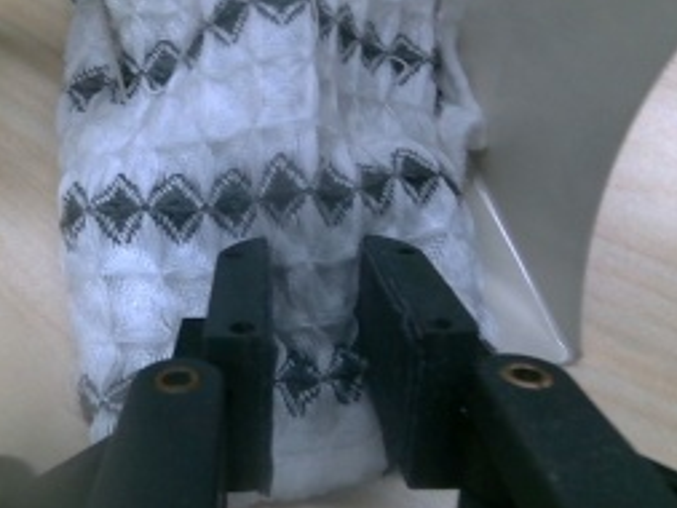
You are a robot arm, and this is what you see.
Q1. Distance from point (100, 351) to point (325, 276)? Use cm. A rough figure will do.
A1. 4 centimetres

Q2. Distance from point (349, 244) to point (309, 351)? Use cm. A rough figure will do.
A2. 2 centimetres

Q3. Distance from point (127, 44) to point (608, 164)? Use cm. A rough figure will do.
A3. 9 centimetres

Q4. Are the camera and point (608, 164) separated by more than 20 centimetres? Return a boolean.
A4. false

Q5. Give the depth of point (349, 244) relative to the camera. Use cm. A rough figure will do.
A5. 10 centimetres

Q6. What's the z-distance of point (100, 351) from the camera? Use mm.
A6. 89 millimetres

